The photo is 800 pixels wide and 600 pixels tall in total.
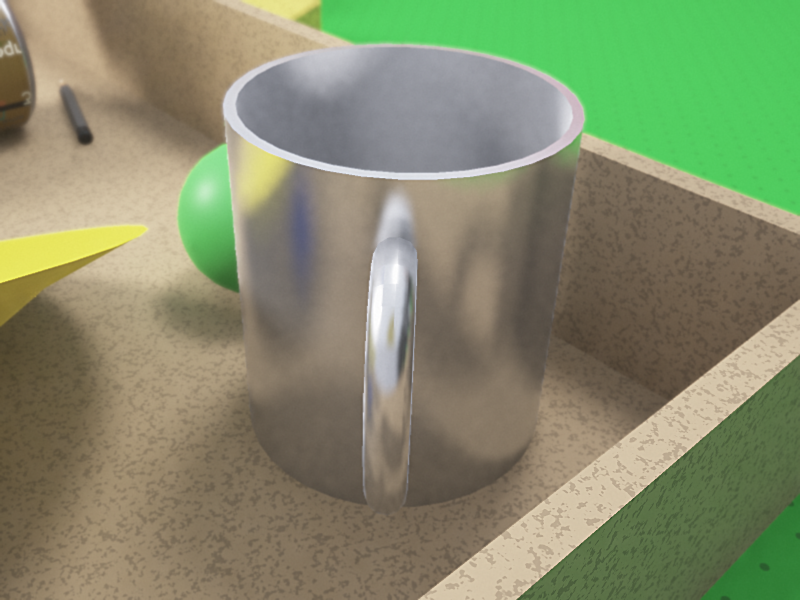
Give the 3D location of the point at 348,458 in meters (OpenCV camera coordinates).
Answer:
(-0.014, 0.042, 0.231)

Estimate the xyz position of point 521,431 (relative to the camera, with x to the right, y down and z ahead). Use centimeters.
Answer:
(3.5, 3.8, 24.8)

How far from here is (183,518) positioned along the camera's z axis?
0.234m

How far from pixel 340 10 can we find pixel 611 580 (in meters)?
0.563

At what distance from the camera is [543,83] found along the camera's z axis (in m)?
0.237

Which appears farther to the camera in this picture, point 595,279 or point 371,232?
point 595,279

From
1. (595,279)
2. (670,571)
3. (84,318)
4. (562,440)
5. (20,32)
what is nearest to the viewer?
(670,571)

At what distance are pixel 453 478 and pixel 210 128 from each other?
265 millimetres

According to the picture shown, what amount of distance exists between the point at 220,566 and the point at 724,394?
131 millimetres

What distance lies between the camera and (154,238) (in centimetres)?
35.6

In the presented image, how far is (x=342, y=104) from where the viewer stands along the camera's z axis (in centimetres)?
26.2

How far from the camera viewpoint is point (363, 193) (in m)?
0.186

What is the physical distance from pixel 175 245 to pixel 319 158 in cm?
11.0

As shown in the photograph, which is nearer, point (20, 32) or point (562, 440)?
point (562, 440)

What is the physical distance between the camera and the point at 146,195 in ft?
1.271

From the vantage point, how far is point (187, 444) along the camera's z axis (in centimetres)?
25.7

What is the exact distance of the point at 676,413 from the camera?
0.546 feet
